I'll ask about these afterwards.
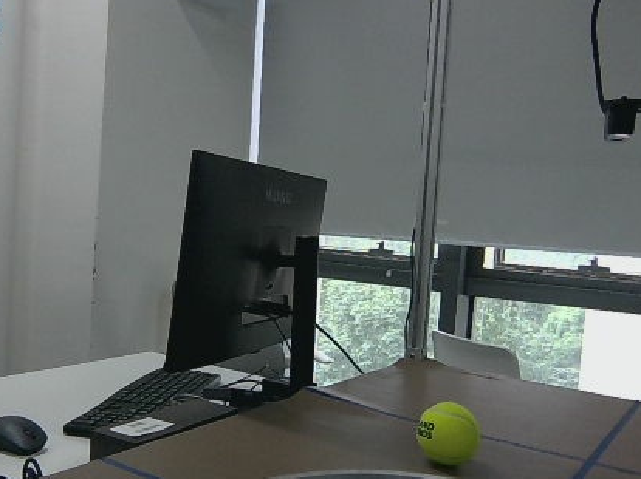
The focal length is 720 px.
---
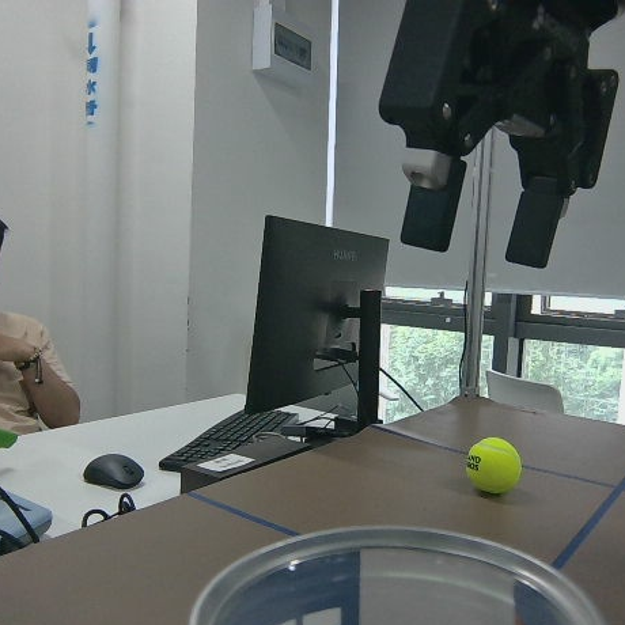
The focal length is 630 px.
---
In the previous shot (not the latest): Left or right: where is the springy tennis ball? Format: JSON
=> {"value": "right"}
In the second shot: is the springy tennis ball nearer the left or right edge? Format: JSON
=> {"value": "right"}
